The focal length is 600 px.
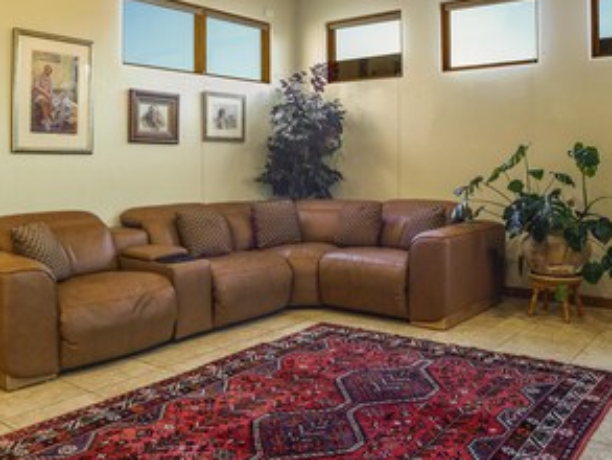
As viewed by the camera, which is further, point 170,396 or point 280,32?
point 280,32

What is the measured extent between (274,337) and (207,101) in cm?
238

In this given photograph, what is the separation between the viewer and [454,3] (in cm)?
524

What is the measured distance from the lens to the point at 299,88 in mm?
5998

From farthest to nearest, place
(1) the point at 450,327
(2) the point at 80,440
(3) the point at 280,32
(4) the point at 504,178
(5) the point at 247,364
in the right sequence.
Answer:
1. (3) the point at 280,32
2. (4) the point at 504,178
3. (1) the point at 450,327
4. (5) the point at 247,364
5. (2) the point at 80,440

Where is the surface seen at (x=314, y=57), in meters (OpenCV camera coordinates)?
(0.10, -1.84, 6.23)

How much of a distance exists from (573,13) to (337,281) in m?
2.86

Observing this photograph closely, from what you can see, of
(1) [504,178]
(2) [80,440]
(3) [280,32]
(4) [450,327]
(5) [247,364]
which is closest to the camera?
(2) [80,440]

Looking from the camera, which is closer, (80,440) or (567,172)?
(80,440)

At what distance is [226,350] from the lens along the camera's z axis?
391 cm

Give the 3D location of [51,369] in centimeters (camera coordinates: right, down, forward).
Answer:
(-135, 72, 338)

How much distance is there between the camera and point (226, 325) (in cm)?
440

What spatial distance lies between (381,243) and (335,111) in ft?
4.62

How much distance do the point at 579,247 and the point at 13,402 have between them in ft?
12.0

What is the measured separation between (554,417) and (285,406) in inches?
48.5

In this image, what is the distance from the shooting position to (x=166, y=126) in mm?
5150

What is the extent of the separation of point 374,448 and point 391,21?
170 inches

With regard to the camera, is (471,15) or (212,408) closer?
(212,408)

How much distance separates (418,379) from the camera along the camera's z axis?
3.30 metres

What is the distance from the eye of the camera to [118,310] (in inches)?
142

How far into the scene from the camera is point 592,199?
471 centimetres

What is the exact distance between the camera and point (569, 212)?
14.1 ft

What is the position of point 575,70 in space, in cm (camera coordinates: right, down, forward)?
(219, -130, 469)
